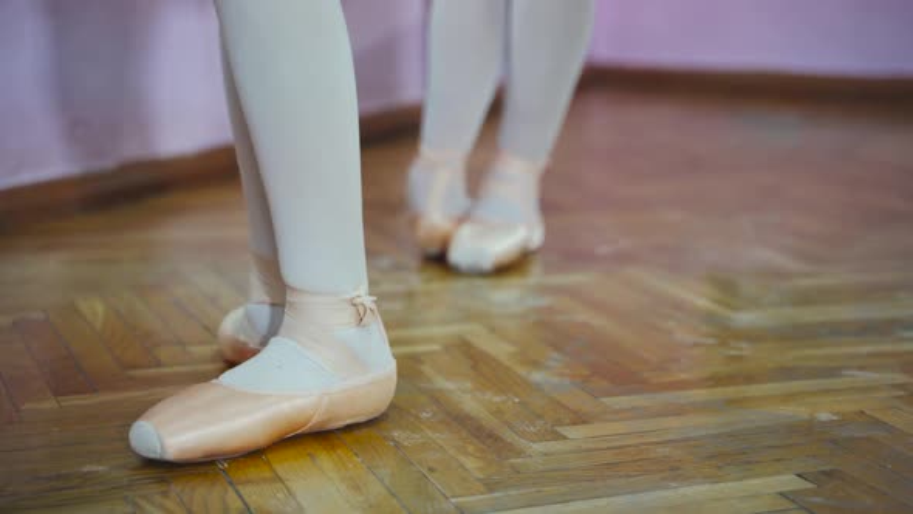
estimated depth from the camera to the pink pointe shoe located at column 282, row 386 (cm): 140.6
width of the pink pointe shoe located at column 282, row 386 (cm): 7.5
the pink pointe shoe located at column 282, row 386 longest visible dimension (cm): 22.0
